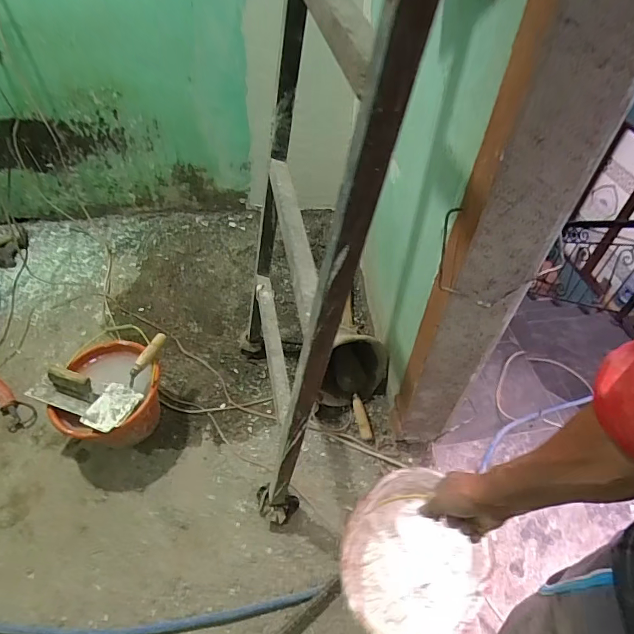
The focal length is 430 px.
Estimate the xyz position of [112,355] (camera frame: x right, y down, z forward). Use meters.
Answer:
(-0.575, 0.108, 1.222)

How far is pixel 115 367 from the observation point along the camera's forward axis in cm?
120.8

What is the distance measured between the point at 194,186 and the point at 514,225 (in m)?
1.511

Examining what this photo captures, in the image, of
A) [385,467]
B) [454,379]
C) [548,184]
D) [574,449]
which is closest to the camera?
[574,449]

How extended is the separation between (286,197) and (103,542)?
3.116ft

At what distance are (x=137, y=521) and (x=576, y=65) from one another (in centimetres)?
126.1

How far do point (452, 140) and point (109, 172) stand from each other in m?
1.527

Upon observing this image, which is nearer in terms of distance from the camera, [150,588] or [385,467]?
[150,588]

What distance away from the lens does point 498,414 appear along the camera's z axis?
77.54 inches

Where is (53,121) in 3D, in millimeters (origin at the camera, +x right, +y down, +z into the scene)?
(-980, -726, 1610)

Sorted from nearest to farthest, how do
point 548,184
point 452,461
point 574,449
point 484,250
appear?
point 574,449
point 548,184
point 484,250
point 452,461

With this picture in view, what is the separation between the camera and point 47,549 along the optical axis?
3.501ft

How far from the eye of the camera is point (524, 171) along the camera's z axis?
597 millimetres

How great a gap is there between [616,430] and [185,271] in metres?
1.583

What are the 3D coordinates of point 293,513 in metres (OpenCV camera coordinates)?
(-0.059, 0.505, 1.115)

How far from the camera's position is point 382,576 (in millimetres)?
783

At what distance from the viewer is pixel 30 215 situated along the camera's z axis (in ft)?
6.153

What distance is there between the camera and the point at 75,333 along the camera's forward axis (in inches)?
60.33

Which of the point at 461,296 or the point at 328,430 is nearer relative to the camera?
the point at 461,296

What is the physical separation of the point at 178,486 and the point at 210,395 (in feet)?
0.924

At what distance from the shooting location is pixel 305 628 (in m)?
0.971

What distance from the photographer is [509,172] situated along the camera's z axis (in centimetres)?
59.7

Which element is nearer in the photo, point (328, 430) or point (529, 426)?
point (328, 430)
